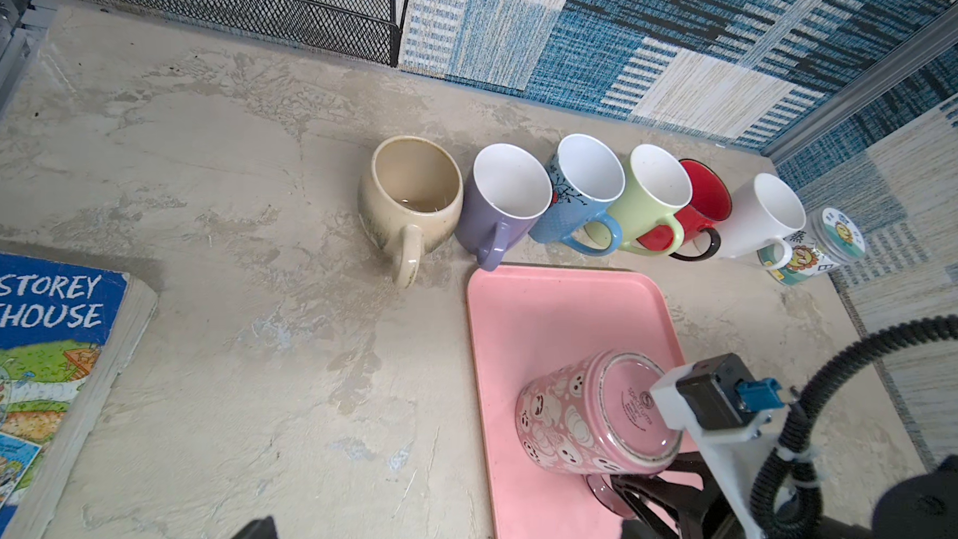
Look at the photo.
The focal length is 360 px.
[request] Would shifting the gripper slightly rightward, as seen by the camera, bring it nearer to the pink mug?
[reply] yes
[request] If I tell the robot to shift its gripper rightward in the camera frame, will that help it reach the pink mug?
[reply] yes
